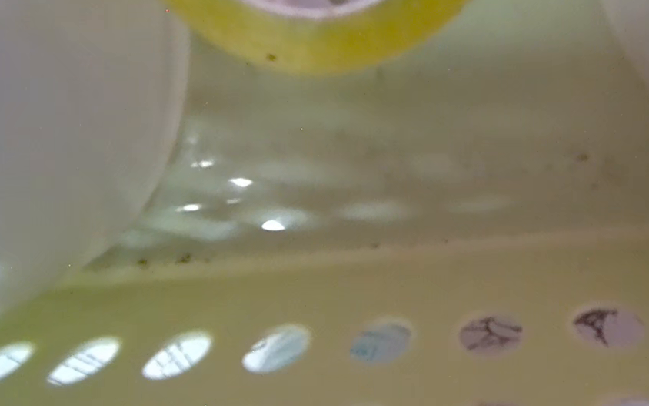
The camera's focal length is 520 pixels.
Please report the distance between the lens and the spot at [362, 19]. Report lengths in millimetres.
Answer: around 63 mm
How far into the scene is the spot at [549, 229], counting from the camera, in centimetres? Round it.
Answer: around 8 cm
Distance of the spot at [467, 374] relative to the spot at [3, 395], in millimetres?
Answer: around 63 mm
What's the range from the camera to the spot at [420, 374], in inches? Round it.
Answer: around 3 in
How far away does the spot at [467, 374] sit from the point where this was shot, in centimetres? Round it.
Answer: around 6 cm
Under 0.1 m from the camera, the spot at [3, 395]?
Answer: yes
